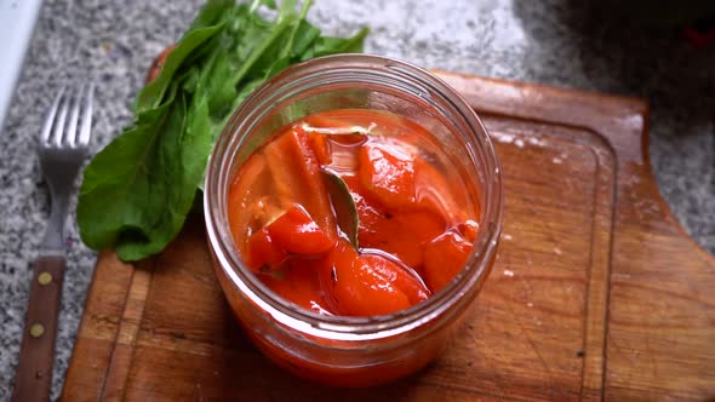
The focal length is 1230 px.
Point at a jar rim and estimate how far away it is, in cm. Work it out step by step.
Pixel: (262, 109)
Edge pixels: (235, 112), (470, 288)
Size in pixels = sqrt((470 - 235)^2 + (288 - 112)^2) = 294 px
Actual size: about 10.0 cm
Depth = focal length * actual size / size in pixels = 1230 * 10.0 / 294 = 41.8 cm
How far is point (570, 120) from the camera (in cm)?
49.7
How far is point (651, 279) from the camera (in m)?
0.48
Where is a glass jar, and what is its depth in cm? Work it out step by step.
Pixel: (342, 333)
Edge pixels: (339, 384), (366, 55)
Size in pixels = sqrt((366 - 339)^2 + (384 - 55)^2) = 330 px
Actual size: about 11.6 cm
Depth = focal length * actual size / size in pixels = 1230 * 11.6 / 330 = 43.2 cm
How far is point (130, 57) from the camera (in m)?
0.56
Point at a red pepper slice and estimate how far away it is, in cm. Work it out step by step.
Pixel: (298, 233)
Edge pixels: (270, 223), (331, 247)
Size in pixels = sqrt((331 - 270)^2 + (247 - 223)^2) = 66 px
Actual size: about 2.2 cm
Depth = focal length * actual size / size in pixels = 1230 * 2.2 / 66 = 41.0 cm
